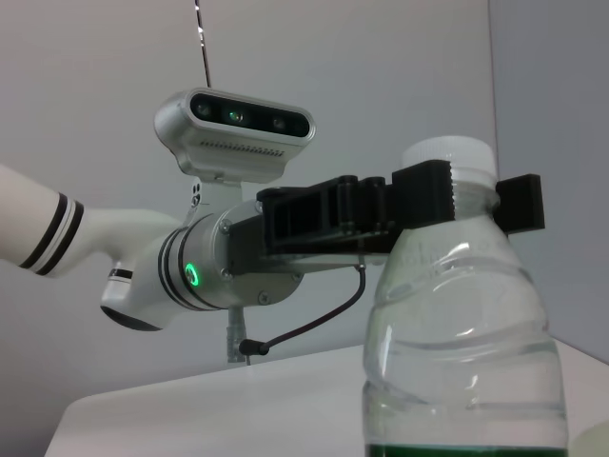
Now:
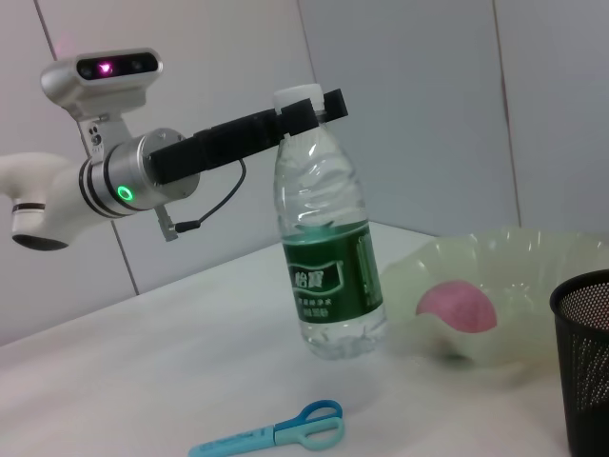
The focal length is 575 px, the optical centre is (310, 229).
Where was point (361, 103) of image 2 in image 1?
[564, 186]
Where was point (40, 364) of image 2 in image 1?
[131, 433]
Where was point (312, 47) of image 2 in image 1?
[509, 110]
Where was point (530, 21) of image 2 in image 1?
out of view
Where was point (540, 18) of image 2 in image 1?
out of view
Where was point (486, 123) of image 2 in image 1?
out of view
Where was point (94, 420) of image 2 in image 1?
out of view
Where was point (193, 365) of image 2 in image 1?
out of view
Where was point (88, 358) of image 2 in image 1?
[181, 442]
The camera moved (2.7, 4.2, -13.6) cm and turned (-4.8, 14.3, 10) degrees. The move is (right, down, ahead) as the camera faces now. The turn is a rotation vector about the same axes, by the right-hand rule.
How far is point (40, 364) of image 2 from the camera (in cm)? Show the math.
Same point in image 1: (131, 433)
Lens distortion: small
With the camera's turn undone = (131, 433) rotated by (4.8, -14.3, -10) degrees = (5, 442)
Shift in y = 442 - 364 = 78 px
Pixels from centre = 442 - 229 = 213 px
Depth = (focal length * move down - pixels from centre * move ahead) / shift = (575 * 4.2 - 213 * (-13.6)) / 78 = (2415 - (-2896.8)) / 78 = 5311.8 / 78 = 68.1 cm
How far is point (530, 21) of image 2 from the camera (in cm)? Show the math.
Same point in image 1: out of view, so can't triangulate
Estimated depth ≈ 55.7 cm
